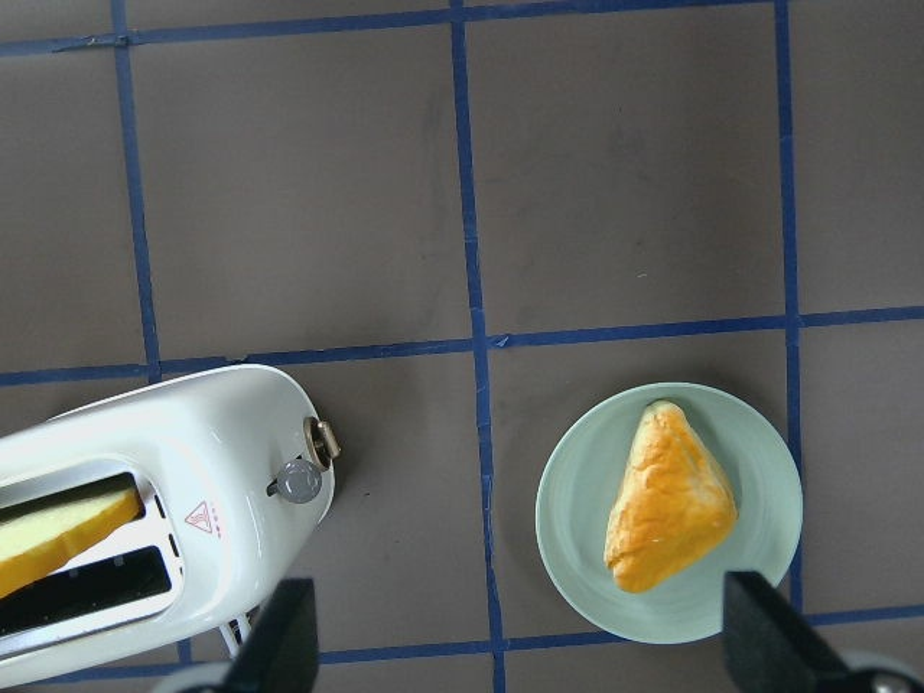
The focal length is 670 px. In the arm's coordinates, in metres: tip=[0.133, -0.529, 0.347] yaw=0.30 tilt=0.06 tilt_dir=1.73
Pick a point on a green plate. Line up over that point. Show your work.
Green plate: at (582, 477)
Where the gripper would land: (479, 407)
Offset right in the image ≈ 0.078 m
Offset up in the image ≈ -0.055 m
Image right, in the arm's axes = (cos(yaw), sin(yaw)) = (cos(0.30), sin(0.30)) = (0.955, 0.296)
Image up, in the arm's axes = (-sin(yaw), cos(yaw)) = (-0.296, 0.955)
Move = offset right * image right + offset up * image up = 0.078 * (0.955, 0.296) + (-0.055) * (-0.296, 0.955) = (0.091, -0.029) m
Target = tip + move = (0.133, -0.529) + (0.091, -0.029) = (0.224, -0.558) m
Length of the move = sqrt(0.091^2 + (-0.029)^2) = 0.096 m
Lined up before moving (within 0.02 m)? 0.096 >= 0.02, so no
